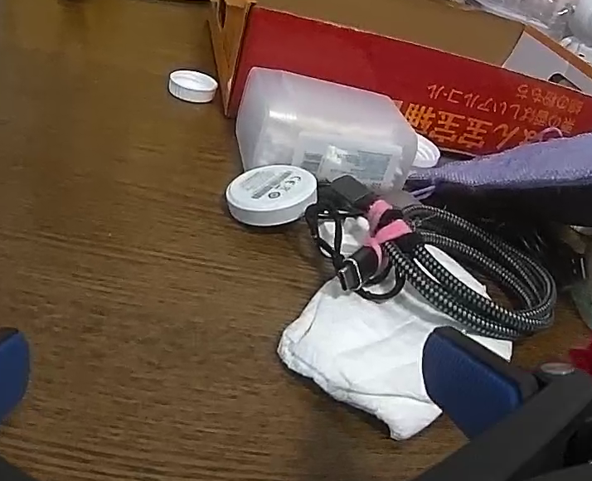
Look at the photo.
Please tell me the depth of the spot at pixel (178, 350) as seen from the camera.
Seen from the camera, the spot at pixel (178, 350) lies at a depth of 20.3 cm.

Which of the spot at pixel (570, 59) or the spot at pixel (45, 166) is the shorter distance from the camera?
For the spot at pixel (570, 59) versus the spot at pixel (45, 166), closer to the camera is the spot at pixel (45, 166).

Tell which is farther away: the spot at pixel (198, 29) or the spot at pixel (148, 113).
Comparing the spot at pixel (198, 29) with the spot at pixel (148, 113), the object at greater depth is the spot at pixel (198, 29).

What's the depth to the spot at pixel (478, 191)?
The z-distance from the camera to the spot at pixel (478, 191) is 30.2 cm.

